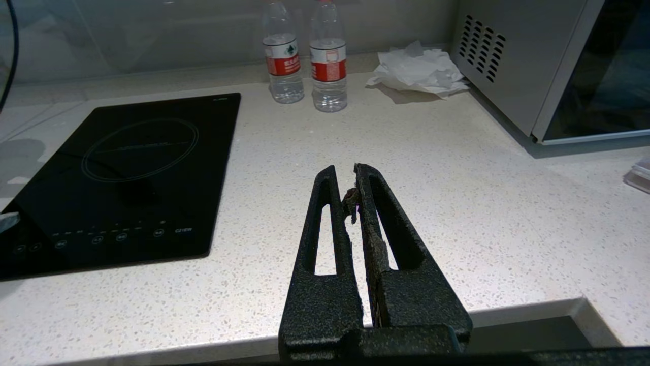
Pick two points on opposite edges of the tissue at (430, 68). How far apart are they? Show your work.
Real span: about 17.2 cm
Endpoints: (379, 60), (462, 74)
Apparent span = sqrt((462 - 379)^2 + (74 - 60)^2) = 84 px
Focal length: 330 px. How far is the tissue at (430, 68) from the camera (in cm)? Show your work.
Distance from the camera = focal length * real span / apparent span = 330 * 17.2 / 84 = 67.6 cm
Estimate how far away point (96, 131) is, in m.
0.60
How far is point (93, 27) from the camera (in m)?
0.65
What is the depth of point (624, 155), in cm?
48.1
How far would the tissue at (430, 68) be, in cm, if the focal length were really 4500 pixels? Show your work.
Distance from the camera = focal length * real span / apparent span = 4500 * 17.2 / 84 = 921.4 cm
